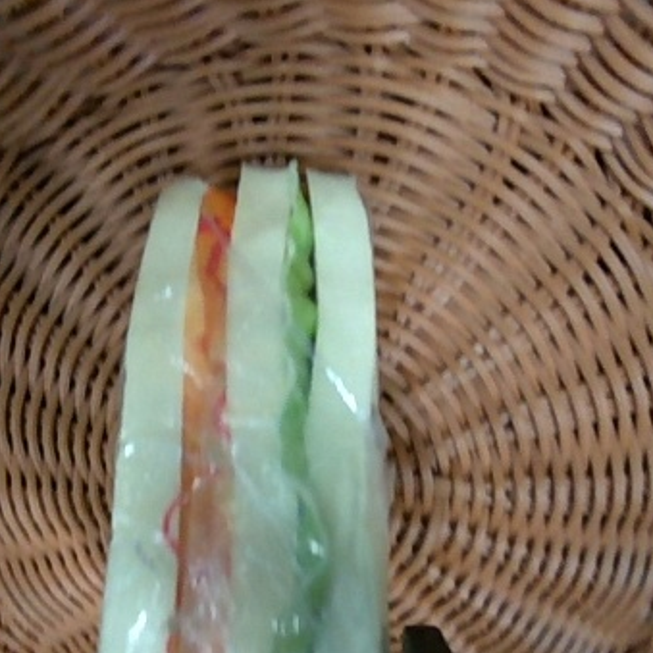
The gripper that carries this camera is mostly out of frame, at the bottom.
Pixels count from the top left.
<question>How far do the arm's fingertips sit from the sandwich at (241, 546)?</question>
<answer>approx. 0.045 m</answer>
